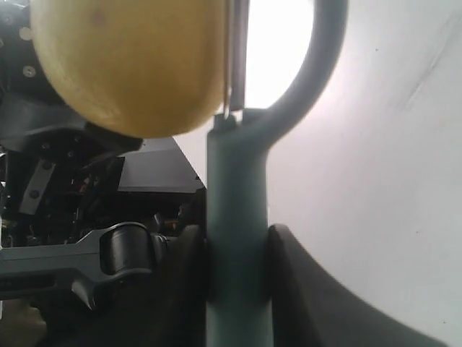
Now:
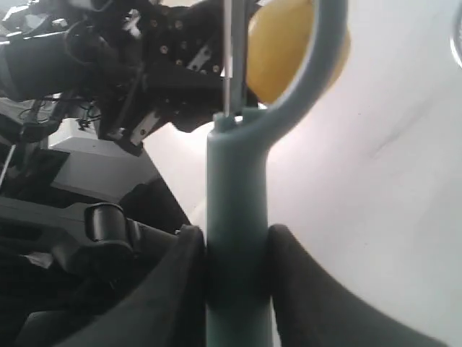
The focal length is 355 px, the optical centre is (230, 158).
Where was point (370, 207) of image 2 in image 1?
[413, 180]
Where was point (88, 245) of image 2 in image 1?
[103, 281]
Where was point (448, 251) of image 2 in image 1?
out of view
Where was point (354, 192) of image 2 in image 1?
[389, 161]
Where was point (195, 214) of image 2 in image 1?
hidden
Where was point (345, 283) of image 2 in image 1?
[397, 287]
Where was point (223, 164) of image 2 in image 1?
moved
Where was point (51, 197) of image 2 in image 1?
[123, 201]
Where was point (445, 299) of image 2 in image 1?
out of view
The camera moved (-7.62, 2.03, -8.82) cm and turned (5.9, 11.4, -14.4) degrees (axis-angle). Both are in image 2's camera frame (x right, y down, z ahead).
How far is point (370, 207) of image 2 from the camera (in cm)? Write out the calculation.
Same point in image 1: (413, 180)
Lens distortion: small
Without the rotation = (413, 180) rotated by (-5.9, -11.4, 14.4) degrees = (319, 248)
Disparity in x = 319 − 370 = -51 px
Pixels from centre = 319 − 230 = 89 px
Depth = (focal length × move right − pixels from centre × move ahead) / disparity = (355 × (-7.62) − 89 × (-8.82)) / (-51) = (-2705.1 − (-784.98)) / (-51) = -1920.12 / (-51) = 37.6 cm
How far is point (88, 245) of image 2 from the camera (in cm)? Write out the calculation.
Same point in image 1: (103, 281)
Lens distortion: small
Without the rotation = (103, 281) rotated by (-5.9, -11.4, 14.4) degrees = (-28, 288)
Disparity in x = -28 − 88 = -116 px
Pixels from centre = -28 − 230 = -258 px
Depth = (focal length × move right − pixels from centre × move ahead) / disparity = (355 × (-7.62) − (-258) × (-8.82)) / (-116) = (-2705.1 − 2275.56) / (-116) = -4980.66 / (-116) = 42.9 cm
